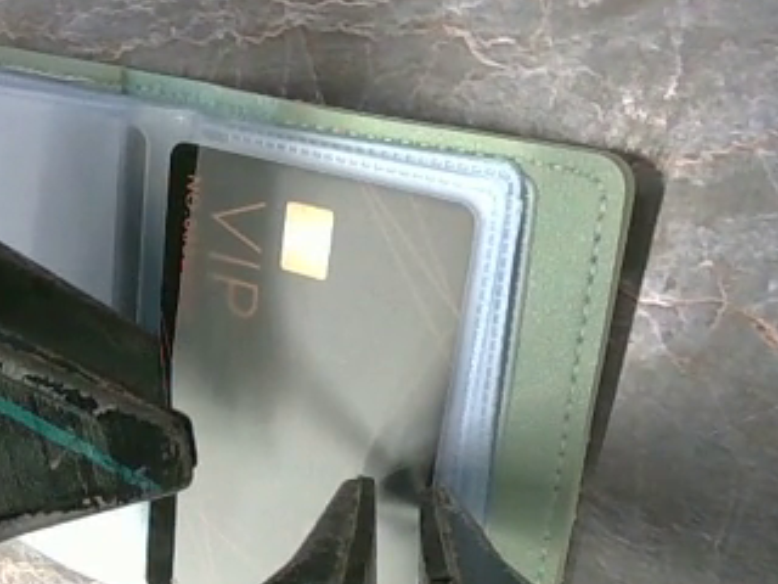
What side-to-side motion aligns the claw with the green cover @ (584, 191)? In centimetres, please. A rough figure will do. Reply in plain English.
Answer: To line the gripper up with the green cover @ (584, 191), it needs to move 3 cm to the right.
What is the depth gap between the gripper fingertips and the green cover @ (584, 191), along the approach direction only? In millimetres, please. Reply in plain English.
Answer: For the fingertips to be even with the green cover @ (584, 191), the arm must advance 24 mm.
